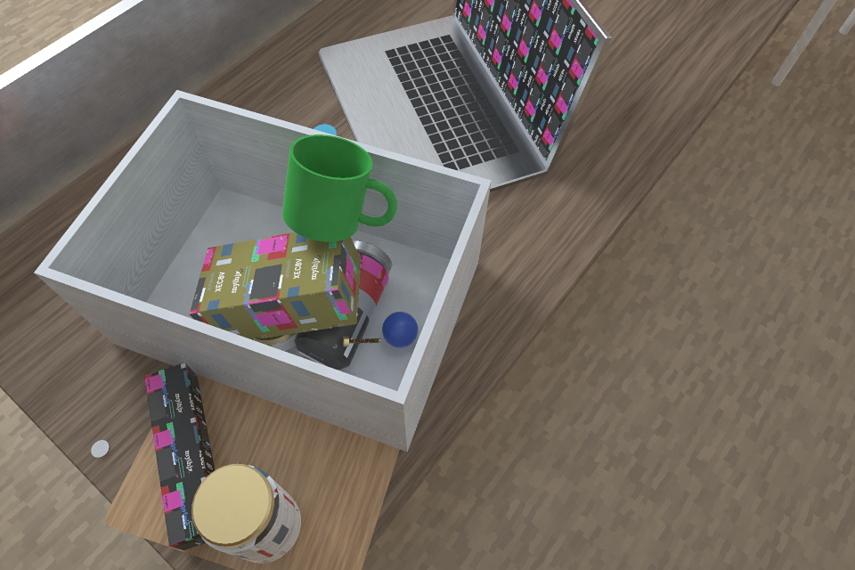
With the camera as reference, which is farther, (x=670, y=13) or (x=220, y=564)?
(x=670, y=13)

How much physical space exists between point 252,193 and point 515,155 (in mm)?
370

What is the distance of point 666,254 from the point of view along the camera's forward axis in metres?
1.599

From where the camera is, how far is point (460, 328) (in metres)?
0.747

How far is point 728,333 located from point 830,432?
29.8 cm

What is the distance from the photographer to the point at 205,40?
928 mm

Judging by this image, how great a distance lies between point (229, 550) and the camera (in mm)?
514

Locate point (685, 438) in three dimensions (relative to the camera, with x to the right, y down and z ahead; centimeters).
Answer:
(57.8, 34.4, 136.4)

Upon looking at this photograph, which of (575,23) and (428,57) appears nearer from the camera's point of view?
(575,23)

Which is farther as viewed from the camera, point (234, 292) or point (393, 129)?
point (393, 129)

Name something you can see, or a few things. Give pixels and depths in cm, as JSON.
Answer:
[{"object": "coin", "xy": [100, 449], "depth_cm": 67.0}, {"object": "ball", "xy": [400, 329], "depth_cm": 69.8}]

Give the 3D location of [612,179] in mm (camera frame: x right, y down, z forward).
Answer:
(262, -149, 862)

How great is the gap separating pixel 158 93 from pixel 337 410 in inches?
23.49

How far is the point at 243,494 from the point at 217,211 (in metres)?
0.433

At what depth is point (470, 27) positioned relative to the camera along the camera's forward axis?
0.959m

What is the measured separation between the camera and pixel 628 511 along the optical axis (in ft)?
4.223

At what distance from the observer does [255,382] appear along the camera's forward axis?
0.647 meters

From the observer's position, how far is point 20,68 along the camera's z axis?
29.38 inches
